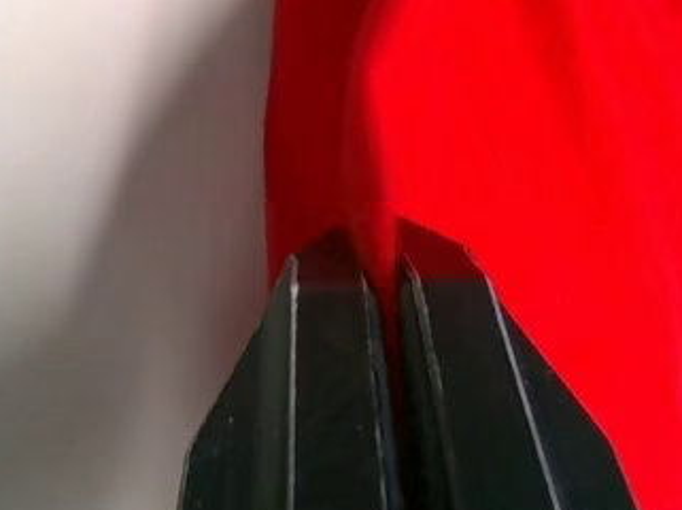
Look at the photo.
- What is the depth value of the spot at pixel (668, 383)? Report lengths in millimetres. A rough figure will do. Tell me briefly.
- About 175 mm.
- The spot at pixel (156, 319) is how far from the camera? Report lengths in millimetres. A rough figure will do. Answer in a sentence.
- It's roughly 103 mm from the lens.
- distance from camera to the spot at pixel (326, 332)? Report lengths in millimetres. A rough figure will do. Tell me briefly.
- Around 70 mm.
- Measure the spot at pixel (39, 338) to the spot at pixel (636, 196), straight line. Report lengths in millimetres. A rough figure will do. Answer in a sentence.
- My estimate is 125 mm.
- Straight-line distance, the spot at pixel (326, 332) to the spot at pixel (156, 319)? Report lengths in millimetres. A rough figure will do. Tell me briefly.
- approx 39 mm
